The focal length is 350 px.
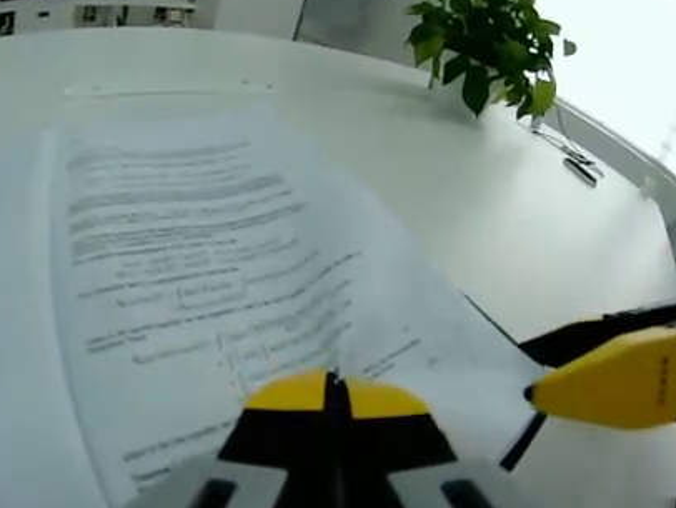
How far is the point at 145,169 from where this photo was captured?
190 millimetres

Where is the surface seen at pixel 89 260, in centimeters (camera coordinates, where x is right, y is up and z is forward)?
(-11.0, -0.6, 12.7)

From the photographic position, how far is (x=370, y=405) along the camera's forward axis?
8.8cm

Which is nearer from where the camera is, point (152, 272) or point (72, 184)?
point (152, 272)

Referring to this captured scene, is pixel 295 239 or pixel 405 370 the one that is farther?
pixel 295 239

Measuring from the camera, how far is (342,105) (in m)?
0.451

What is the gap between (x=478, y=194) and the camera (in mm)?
346

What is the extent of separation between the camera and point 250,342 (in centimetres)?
12.7

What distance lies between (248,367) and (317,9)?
149.03 inches

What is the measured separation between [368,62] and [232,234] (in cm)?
99.0

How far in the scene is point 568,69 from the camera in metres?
1.659

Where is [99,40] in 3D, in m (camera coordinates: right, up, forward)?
(-0.472, 0.399, 0.469)

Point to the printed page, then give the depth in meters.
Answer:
[200,247], 0.158 meters

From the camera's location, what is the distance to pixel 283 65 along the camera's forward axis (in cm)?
57.7

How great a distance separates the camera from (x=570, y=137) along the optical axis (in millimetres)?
1769

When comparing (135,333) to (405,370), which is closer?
(135,333)

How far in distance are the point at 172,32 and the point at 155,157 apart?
702 millimetres

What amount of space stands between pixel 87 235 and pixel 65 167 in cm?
7.2
